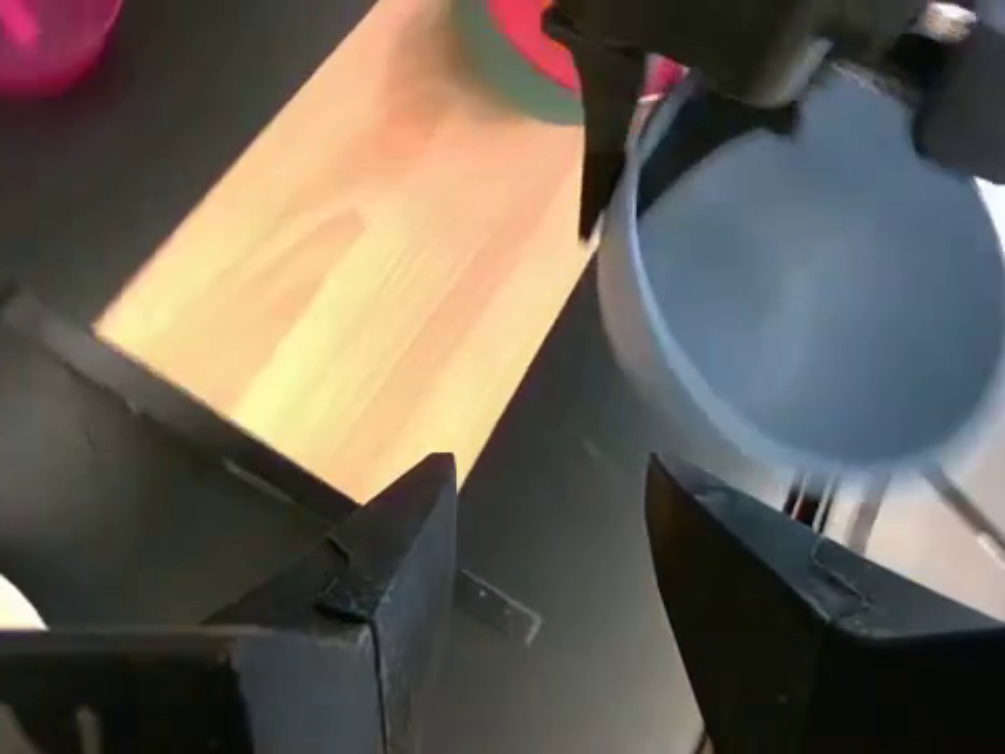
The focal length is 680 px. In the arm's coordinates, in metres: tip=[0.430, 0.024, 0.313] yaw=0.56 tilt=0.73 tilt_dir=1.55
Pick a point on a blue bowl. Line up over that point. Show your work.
Blue bowl: pixel (821, 294)
Going straight down, the gripper lands at: (280, 523)
Error right in the picture ~ 0.173 m
Error up in the picture ~ 0.090 m
Picture right, in the arm's axes = (cos(yaw), sin(yaw)) = (cos(0.56), sin(0.56)) = (0.847, 0.531)
Picture up, in the arm's axes = (-sin(yaw), cos(yaw)) = (-0.531, 0.847)
Move = error right * picture right + error up * picture up = 0.173 * (0.847, 0.531) + 0.090 * (-0.531, 0.847) = (0.099, 0.168) m
Target = tip + move = (0.430, 0.024) + (0.099, 0.168) = (0.529, 0.192) m
Distance to move = sqrt(0.099**2 + 0.168**2) = 0.195 m
Lined up before the move (within 0.02 m)? 0.195 >= 0.02, so no
